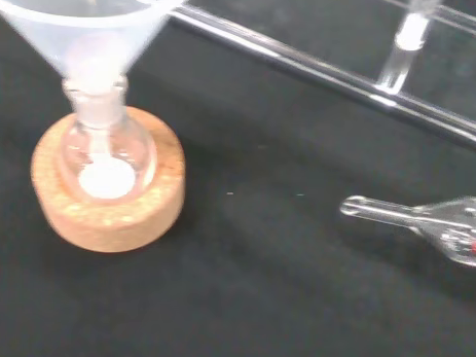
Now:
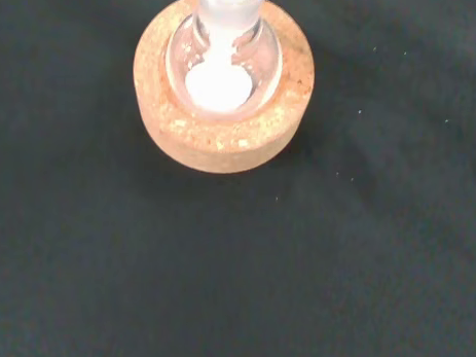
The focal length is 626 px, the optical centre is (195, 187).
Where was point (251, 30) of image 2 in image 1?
[120, 122]
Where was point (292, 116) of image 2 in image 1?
[168, 194]
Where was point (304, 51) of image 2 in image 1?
[174, 145]
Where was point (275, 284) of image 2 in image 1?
[167, 340]
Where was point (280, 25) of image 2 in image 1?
[152, 126]
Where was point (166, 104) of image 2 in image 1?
[61, 194]
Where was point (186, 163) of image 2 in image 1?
[84, 245]
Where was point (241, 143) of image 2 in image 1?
[126, 219]
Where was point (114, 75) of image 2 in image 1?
[20, 181]
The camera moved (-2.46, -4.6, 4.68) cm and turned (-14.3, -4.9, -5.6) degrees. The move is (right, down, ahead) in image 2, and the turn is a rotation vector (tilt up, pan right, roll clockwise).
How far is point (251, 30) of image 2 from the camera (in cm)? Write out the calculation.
Match in image 1: (120, 122)
Lens distortion: small
With the camera's turn undone = (120, 122) rotated by (14.3, 4.9, 5.6) degrees = (186, -47)
Disparity in y = -47 − 30 = -77 px
Pixels from centre = -47 − 187 = -234 px
Depth = (focal length × move down − pixels from centre × move ahead) ÷ disparity = (626 × (-4.6) − (-234) × 4.68) ÷ (-77) = (-2879.6 − (-1095.12)) ÷ (-77) = -1784.48 ÷ (-77) = 23.2 cm
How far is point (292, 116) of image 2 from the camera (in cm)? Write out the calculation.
Match in image 1: (168, 194)
Lens distortion: small
With the camera's turn undone = (168, 194) rotated by (14.3, 4.9, 5.6) degrees = (229, 35)
Disparity in y = 35 − 116 = -81 px
Pixels from centre = 35 − 187 = -152 px
Depth = (focal length × move down − pixels from centre × move ahead) ÷ disparity = (626 × (-4.6) − (-152) × 4.68) ÷ (-81) = (-2879.6 − (-711.36)) ÷ (-81) = -2168.24 ÷ (-81) = 26.8 cm
